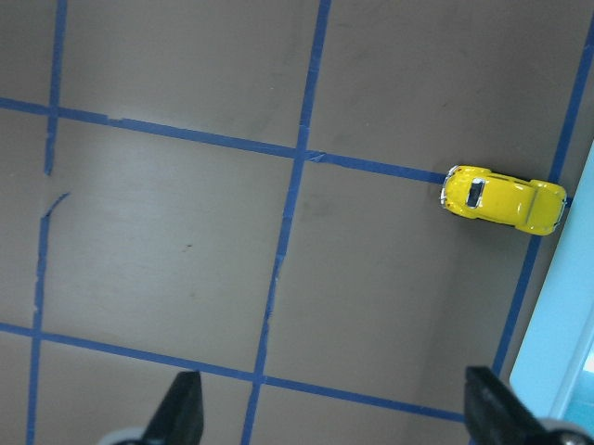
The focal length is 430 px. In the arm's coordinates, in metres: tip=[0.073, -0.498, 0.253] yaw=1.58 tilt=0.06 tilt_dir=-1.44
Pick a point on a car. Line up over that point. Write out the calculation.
Car: at (475, 192)
Where the gripper would land: (328, 248)
Error right in the image: about 0.129 m
Error up in the image: about 0.055 m
Image right, in the arm's axes = (cos(yaw), sin(yaw)) = (cos(1.58), sin(1.58)) = (-0.009, 1.000)
Image up, in the arm's axes = (-sin(yaw), cos(yaw)) = (-1.000, -0.009)
Move = error right * image right + error up * image up = 0.129 * (-0.009, 1.000) + 0.055 * (-1.000, -0.009) = (-0.056, 0.129) m
New position = tip + move = (0.073, -0.498) + (-0.056, 0.129) = (0.017, -0.369) m
Length of the move = sqrt((-0.056)^2 + 0.129^2) = 0.141 m
Lined up already (within 0.02 m)? 0.141 >= 0.02, so no
